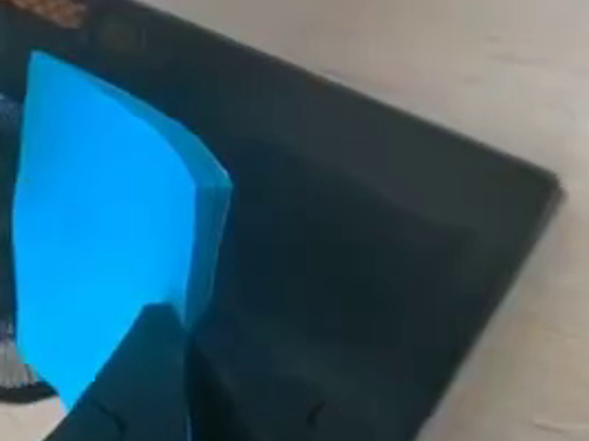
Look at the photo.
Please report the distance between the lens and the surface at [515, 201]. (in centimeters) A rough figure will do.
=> The camera is 18cm from the surface at [515, 201].
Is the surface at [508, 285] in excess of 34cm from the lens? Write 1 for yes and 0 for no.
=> 0
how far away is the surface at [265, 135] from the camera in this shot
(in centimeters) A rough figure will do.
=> Around 19cm.
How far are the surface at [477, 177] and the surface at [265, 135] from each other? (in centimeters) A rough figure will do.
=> Around 5cm, point to point.
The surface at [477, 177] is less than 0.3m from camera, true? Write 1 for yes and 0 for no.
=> 1
